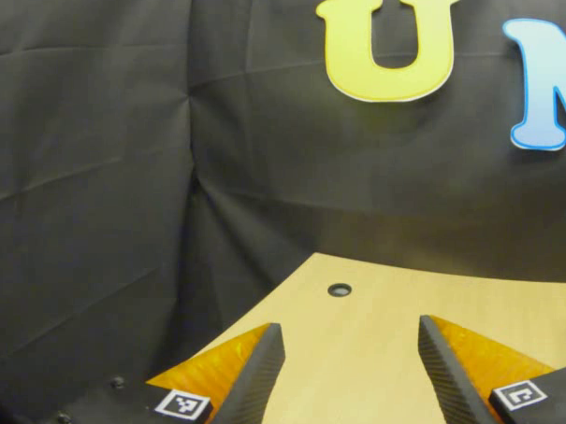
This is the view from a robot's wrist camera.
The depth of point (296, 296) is 73.1 centimetres.
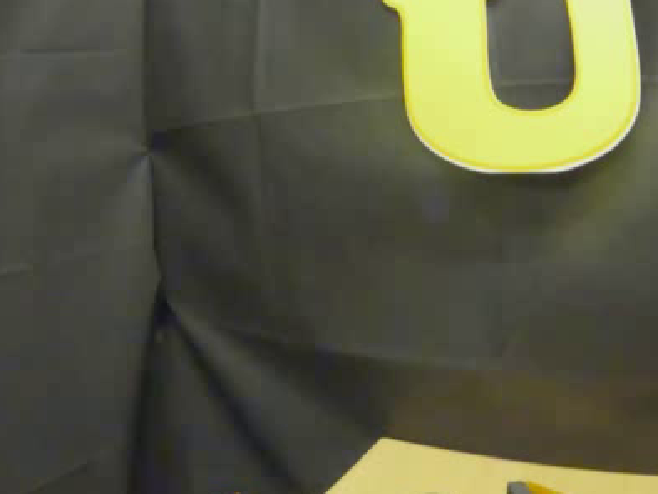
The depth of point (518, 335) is 69.3 centimetres.
